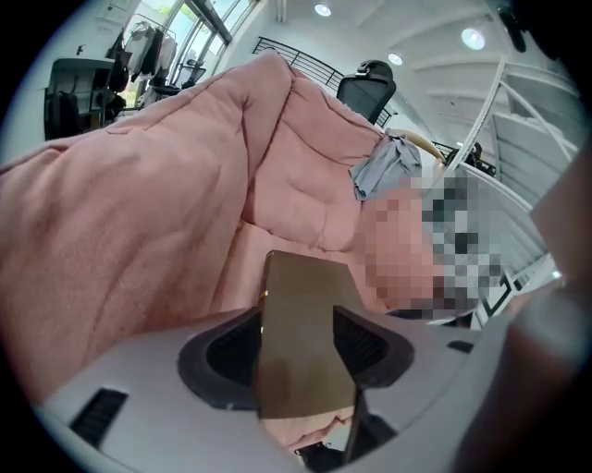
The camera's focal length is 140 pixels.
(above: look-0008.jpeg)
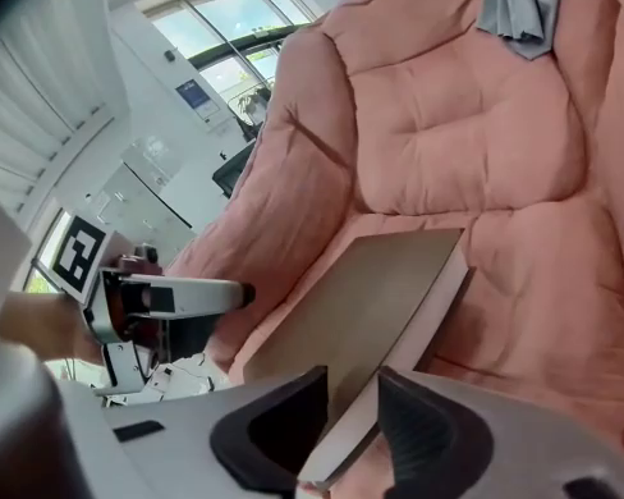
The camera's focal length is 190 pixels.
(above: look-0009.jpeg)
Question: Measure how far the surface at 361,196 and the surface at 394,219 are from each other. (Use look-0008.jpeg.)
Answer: 5.0 in

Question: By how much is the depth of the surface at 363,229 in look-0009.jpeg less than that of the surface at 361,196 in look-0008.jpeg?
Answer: 4.1 in

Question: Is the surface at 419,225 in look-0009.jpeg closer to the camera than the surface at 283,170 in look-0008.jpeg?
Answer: yep

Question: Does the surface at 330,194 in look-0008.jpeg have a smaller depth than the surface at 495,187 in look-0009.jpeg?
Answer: nope

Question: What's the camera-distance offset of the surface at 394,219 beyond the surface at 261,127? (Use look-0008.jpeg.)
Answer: 4.6 in

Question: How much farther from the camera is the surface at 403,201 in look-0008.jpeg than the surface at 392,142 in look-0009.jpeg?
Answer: 2.6 in

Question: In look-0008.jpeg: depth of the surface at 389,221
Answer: 14.6 in

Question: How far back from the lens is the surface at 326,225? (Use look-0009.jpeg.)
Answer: 13.5 in

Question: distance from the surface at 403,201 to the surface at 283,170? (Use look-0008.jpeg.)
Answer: 14.2 in

